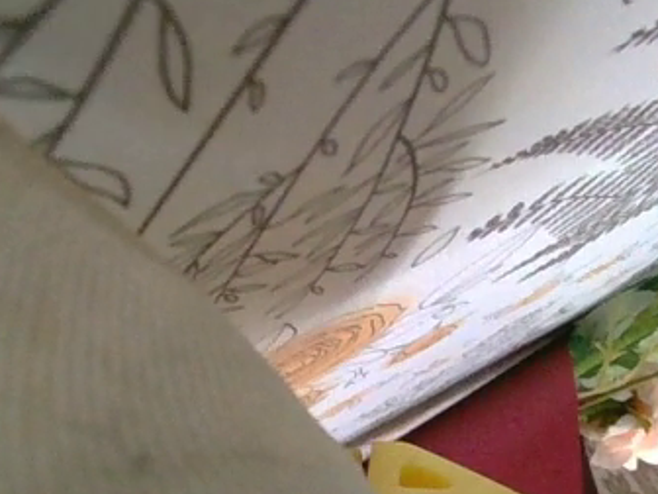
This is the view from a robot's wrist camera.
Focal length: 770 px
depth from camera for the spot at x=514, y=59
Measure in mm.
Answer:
56
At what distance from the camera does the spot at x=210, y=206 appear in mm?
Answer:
53
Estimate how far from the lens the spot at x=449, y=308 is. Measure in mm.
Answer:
146
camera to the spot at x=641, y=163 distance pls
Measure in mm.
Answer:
113
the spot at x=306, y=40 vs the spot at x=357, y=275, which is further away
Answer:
spot at x=357, y=275
